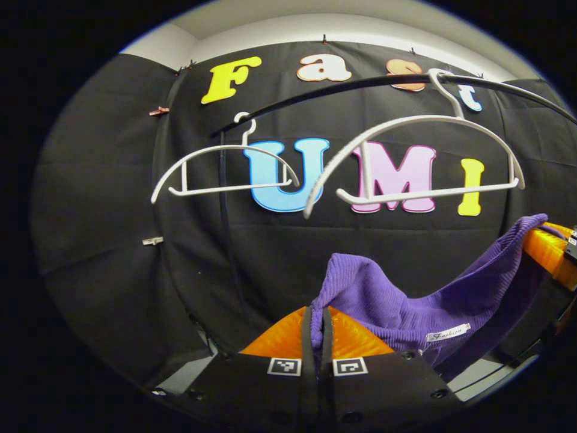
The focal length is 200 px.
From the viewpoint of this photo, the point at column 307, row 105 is 65 cm away.
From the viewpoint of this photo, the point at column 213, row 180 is 77 cm away.
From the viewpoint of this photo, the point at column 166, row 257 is 82 cm away.
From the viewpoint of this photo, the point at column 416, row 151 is 58 cm away.
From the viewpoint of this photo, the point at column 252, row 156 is 71 cm away.
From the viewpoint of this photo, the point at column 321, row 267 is 76 cm away.
